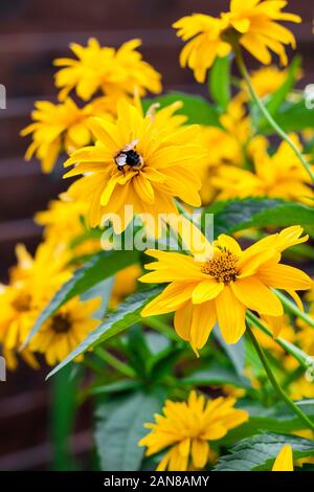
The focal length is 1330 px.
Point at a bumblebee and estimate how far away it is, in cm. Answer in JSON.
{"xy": [129, 157], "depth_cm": 56.7}
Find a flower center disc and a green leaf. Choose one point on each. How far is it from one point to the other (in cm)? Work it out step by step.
Flower center disc: pixel (222, 267), depth ≈ 55.0 cm
Green leaf: pixel (112, 325), depth ≈ 54.7 cm
Offset in the image plane ≈ 5.1 cm
Depth offset = 55.0 - 54.7 = 0.3 cm
Distance = sqrt(offset in the image plane^2 + depth offset^2) = sqrt(5.1^2 + 0.3^2) = 5.1 cm
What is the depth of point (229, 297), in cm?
53.4
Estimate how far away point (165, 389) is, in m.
0.74
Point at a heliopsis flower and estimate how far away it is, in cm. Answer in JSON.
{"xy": [137, 166], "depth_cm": 56.4}
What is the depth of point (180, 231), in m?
0.59
